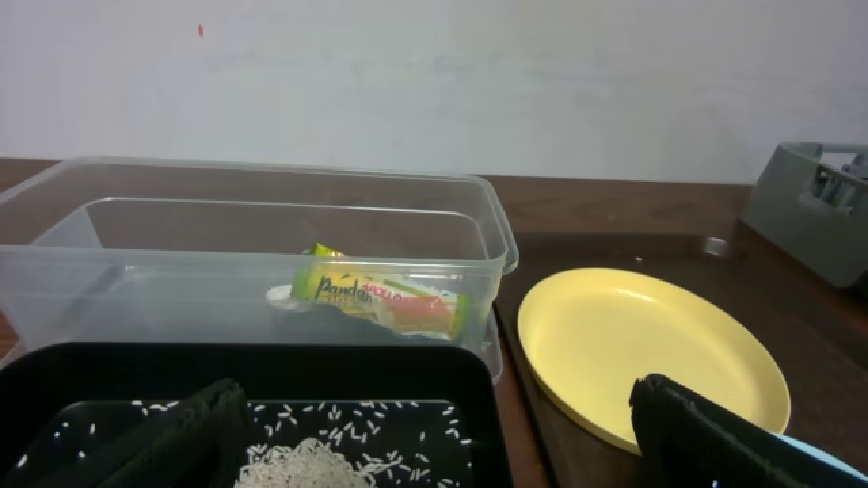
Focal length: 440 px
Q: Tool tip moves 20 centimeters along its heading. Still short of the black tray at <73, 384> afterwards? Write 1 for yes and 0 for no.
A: 0
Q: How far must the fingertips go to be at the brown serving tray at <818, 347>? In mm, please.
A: around 415 millimeters
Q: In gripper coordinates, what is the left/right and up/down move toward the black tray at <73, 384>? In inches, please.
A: left 8.4 inches and down 4.5 inches
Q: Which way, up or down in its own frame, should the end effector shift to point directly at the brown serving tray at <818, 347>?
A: down
